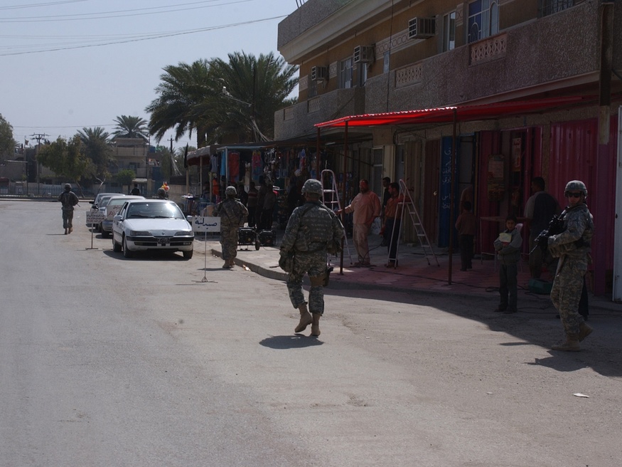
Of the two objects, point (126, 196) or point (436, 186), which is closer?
point (436, 186)

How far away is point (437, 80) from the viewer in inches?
710

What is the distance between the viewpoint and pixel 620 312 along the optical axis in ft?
36.8

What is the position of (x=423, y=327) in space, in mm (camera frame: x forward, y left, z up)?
(10187, -1413, -1185)

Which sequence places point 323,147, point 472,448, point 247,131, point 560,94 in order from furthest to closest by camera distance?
point 247,131 > point 323,147 > point 560,94 > point 472,448

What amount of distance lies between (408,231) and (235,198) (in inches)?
226

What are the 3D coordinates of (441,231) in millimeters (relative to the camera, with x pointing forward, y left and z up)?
(20146, -3235, 62)

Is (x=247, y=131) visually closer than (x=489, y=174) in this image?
No

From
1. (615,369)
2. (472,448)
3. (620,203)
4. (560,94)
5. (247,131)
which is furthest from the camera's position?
(247,131)

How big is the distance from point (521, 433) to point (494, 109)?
8374 mm

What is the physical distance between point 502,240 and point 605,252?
2.66m

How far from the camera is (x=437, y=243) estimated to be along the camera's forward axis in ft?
66.8

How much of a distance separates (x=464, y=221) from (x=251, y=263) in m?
4.88

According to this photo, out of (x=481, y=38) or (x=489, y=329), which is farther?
(x=481, y=38)

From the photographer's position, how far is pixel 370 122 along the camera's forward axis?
15418mm

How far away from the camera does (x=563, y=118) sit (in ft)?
48.9

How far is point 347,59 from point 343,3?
95.0 inches

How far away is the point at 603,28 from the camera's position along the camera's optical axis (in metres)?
12.1

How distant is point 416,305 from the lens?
40.1 ft

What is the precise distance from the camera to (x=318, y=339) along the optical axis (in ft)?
29.8

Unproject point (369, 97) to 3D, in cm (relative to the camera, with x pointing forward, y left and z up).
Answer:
(2240, -161, 377)

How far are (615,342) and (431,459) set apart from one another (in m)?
5.12

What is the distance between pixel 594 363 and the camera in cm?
818
